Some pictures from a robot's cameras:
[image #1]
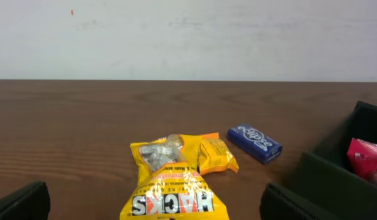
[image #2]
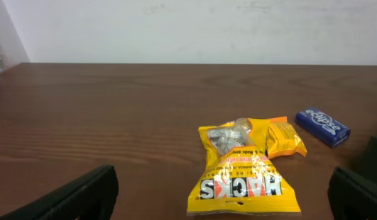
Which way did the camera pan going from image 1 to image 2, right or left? Left
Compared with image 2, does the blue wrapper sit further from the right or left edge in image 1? Right
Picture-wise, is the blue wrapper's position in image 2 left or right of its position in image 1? Right
